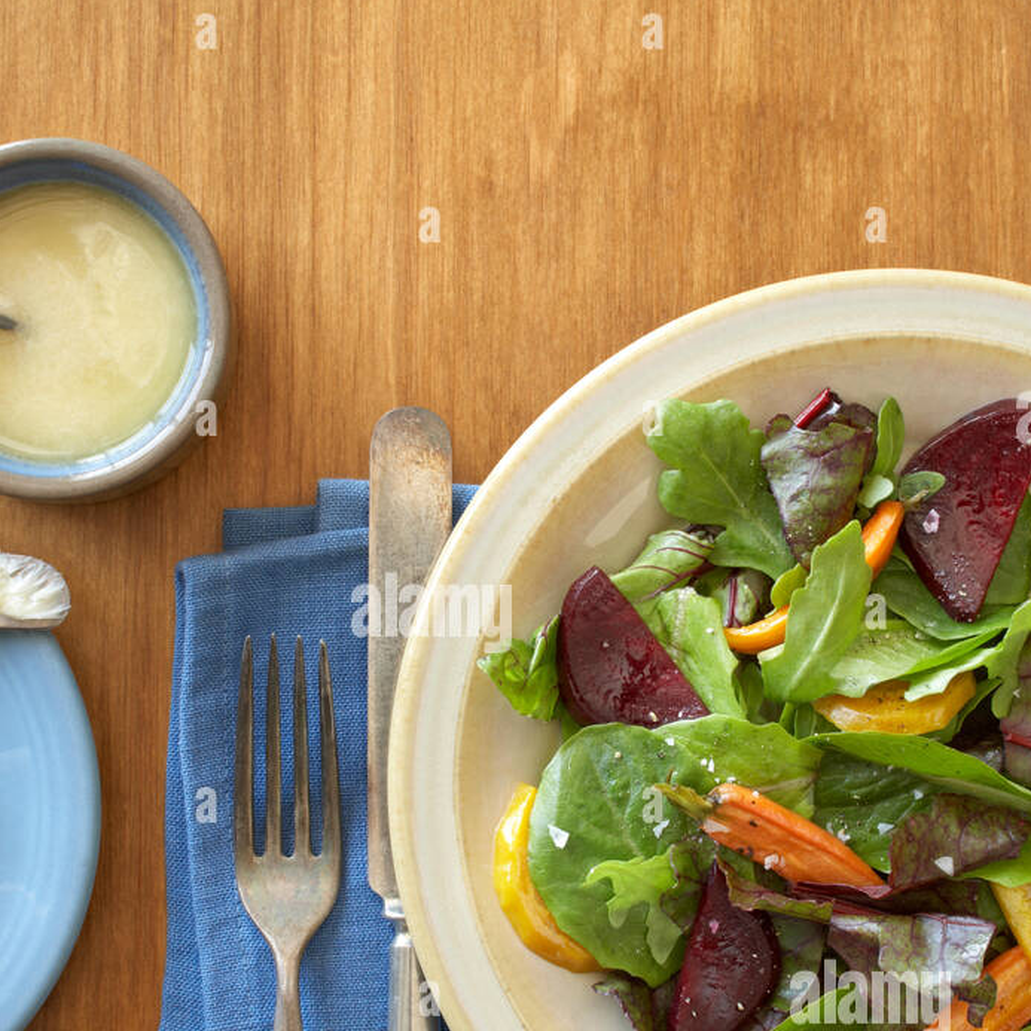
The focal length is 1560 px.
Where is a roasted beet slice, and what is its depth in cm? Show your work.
Position in the image: (972, 500)
Edge pixels: (939, 600), (1006, 402)
Size in pixels = √((1006 - 939)² + (600 - 402)²) = 209 px
True size ≈ 5.1 cm
Depth = focal length × true size / size in pixels = 1560 × 5.1 / 209 = 38.1 cm
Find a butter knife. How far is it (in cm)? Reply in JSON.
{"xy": [384, 646], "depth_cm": 41.9}
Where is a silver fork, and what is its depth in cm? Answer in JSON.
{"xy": [289, 924], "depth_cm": 42.3}
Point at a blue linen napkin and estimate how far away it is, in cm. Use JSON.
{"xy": [339, 957], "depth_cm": 43.0}
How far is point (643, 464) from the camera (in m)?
0.392
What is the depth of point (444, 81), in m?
0.438
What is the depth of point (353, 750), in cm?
43.0
